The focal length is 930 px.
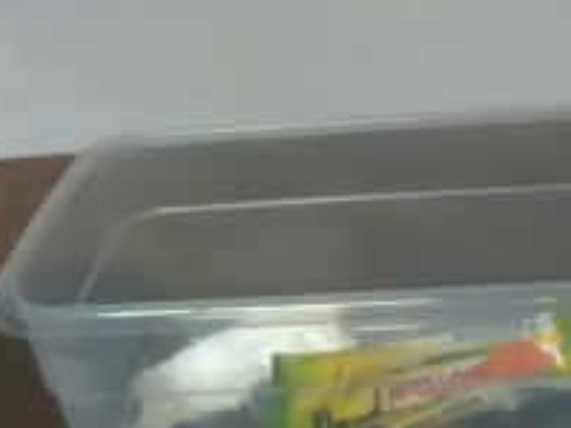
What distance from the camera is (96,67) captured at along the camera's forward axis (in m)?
0.610

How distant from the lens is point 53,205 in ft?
1.081

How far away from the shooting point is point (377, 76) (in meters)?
0.596

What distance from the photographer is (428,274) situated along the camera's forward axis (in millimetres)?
385

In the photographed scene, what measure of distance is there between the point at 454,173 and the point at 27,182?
0.333 meters

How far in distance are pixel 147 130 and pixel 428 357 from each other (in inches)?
14.20

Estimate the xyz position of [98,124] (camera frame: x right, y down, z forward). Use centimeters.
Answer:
(-12.0, -5.8, 63.0)

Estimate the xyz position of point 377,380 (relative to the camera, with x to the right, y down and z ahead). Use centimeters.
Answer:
(3.2, 5.7, 31.6)

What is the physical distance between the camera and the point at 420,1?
57.1cm

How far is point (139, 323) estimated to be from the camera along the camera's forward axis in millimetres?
263

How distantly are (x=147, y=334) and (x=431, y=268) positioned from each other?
0.153 metres

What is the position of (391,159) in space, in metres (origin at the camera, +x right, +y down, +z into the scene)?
(0.043, -0.021, 0.366)

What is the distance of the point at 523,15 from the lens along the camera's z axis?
570mm

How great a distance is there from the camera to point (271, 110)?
2.013 ft

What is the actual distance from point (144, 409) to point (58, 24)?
14.43 inches

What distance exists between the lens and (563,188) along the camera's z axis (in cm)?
36.2

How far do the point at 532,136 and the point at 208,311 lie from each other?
0.162m

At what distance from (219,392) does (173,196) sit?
0.363 feet
